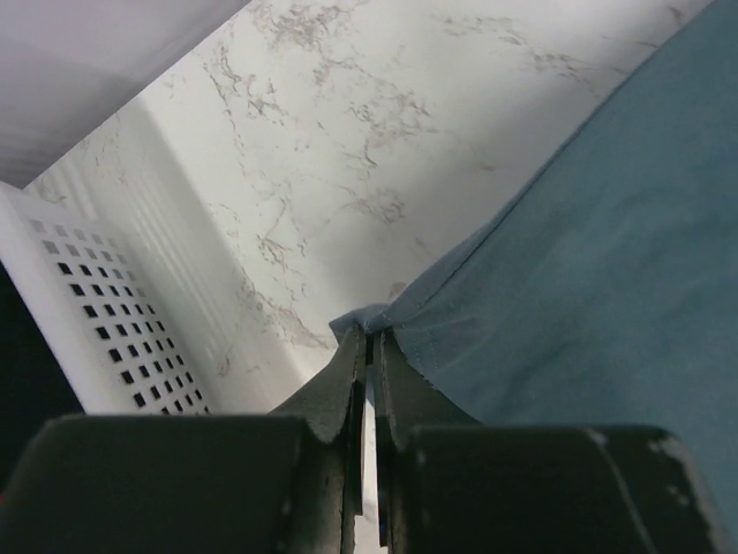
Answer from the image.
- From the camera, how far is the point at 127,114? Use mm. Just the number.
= 258
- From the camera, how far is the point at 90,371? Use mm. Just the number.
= 155
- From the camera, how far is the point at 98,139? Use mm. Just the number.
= 263
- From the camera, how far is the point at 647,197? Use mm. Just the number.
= 209
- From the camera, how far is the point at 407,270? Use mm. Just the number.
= 235
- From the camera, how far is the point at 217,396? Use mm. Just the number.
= 261
